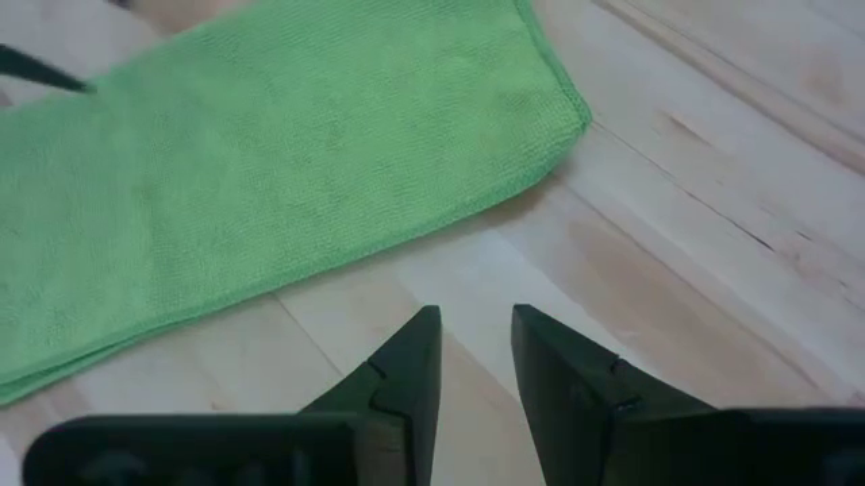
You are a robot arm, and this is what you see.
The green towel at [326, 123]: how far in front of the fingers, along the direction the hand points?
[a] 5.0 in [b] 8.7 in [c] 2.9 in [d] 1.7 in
[a] 5.0 in
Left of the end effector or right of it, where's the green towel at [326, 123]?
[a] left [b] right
[a] left
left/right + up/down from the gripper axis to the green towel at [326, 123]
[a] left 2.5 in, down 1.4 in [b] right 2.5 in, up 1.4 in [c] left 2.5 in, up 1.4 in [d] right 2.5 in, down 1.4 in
[c] left 2.5 in, up 1.4 in
